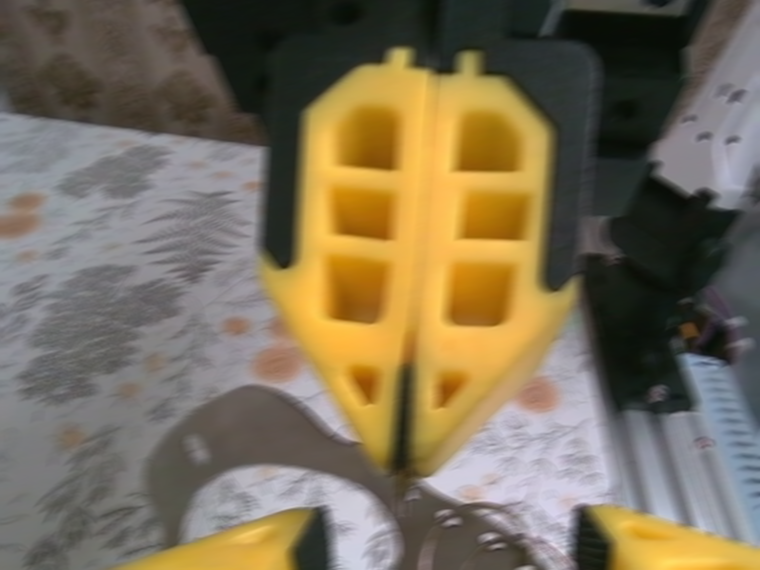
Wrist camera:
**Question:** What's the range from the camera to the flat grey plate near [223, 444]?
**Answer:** 14.3 inches from the camera.

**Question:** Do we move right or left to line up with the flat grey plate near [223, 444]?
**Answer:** The flat grey plate near [223, 444]? left.

